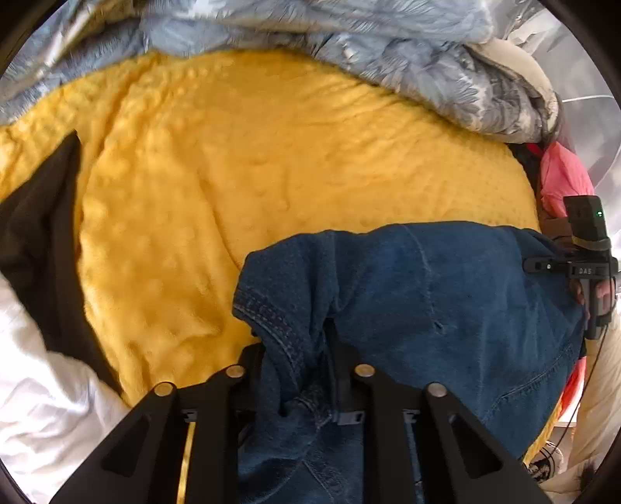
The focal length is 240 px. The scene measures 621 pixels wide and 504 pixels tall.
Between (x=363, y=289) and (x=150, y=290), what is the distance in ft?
0.359

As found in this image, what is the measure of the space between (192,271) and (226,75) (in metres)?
0.203

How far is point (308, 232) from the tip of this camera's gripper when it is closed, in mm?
59

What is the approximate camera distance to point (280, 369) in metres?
0.089

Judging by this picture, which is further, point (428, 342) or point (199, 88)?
point (199, 88)

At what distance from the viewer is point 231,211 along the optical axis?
0.445 ft

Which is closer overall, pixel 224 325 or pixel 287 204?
pixel 224 325

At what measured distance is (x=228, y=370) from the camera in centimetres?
7.8

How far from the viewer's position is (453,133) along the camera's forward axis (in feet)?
0.828

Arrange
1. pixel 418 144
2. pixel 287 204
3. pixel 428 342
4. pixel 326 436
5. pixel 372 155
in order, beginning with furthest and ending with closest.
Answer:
pixel 418 144, pixel 372 155, pixel 287 204, pixel 428 342, pixel 326 436

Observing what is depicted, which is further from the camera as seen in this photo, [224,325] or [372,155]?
[372,155]

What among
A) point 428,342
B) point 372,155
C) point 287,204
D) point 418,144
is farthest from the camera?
point 418,144

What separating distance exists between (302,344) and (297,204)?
9.3cm

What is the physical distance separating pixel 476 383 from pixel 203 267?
0.600ft

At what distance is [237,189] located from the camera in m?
0.141

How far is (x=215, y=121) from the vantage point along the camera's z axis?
152 millimetres

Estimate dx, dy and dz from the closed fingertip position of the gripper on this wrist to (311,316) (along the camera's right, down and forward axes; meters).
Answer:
(0.004, -0.012, -0.027)

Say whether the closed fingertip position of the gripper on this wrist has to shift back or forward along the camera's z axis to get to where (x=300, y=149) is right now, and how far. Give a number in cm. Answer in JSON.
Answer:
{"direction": "forward", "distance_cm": 3.7}

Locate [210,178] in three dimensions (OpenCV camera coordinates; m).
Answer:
(-0.058, -0.055, 0.137)

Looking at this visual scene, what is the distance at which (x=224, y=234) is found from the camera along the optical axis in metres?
0.130

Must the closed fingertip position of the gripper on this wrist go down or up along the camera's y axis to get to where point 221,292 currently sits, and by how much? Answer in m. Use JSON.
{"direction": "up", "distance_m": 0.021}

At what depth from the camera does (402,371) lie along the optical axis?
11.0cm

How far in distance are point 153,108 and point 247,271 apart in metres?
0.163

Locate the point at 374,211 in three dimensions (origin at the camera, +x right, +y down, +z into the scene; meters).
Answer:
(0.055, -0.041, 0.171)

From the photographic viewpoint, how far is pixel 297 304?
100mm

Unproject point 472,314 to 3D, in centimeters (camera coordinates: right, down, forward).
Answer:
(10.7, 3.1, 11.9)

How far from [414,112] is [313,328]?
294mm
